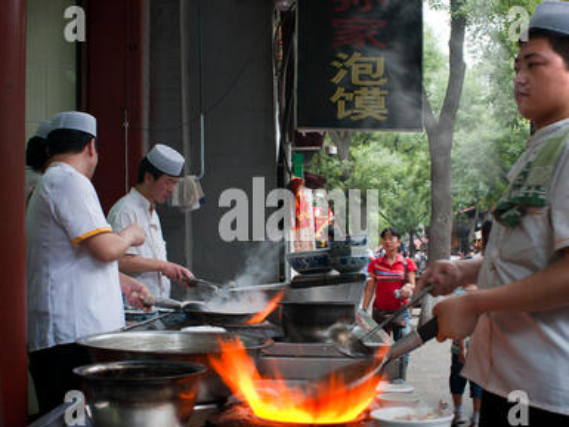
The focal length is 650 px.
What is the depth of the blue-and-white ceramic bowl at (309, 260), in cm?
469.9
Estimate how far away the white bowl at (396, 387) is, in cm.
223.8
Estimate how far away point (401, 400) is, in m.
2.033
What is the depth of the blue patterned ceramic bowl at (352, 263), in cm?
460.5
